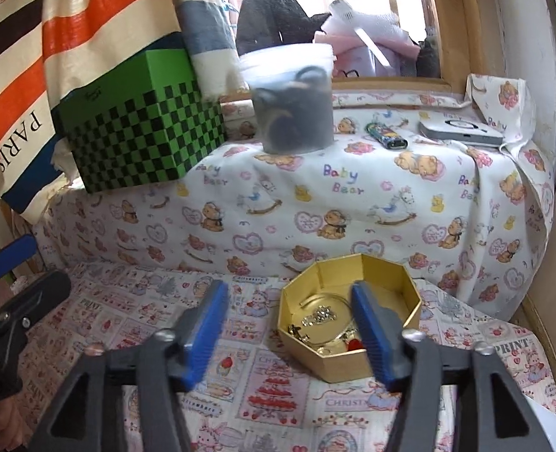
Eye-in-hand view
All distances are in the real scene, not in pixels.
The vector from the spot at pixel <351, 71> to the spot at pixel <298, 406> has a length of 42.6 cm.
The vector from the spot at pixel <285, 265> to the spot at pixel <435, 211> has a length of 17.5 cm.
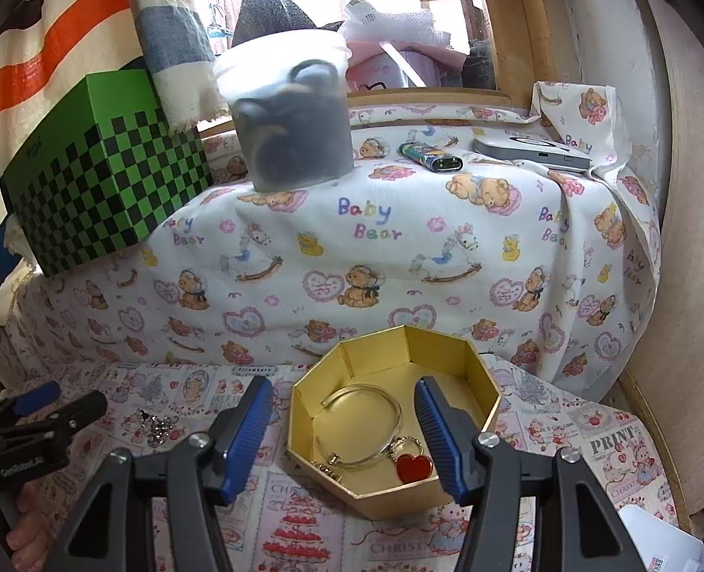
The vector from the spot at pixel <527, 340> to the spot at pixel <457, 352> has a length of 9.0 cm.
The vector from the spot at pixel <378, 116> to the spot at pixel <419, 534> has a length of 30.9 cm.
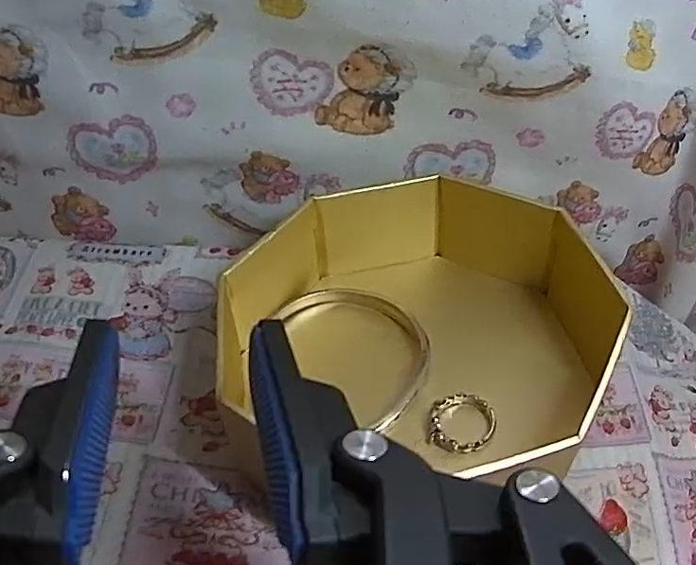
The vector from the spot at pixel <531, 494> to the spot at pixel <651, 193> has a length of 19.4 cm.
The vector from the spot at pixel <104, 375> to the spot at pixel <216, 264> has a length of 13.3 cm.
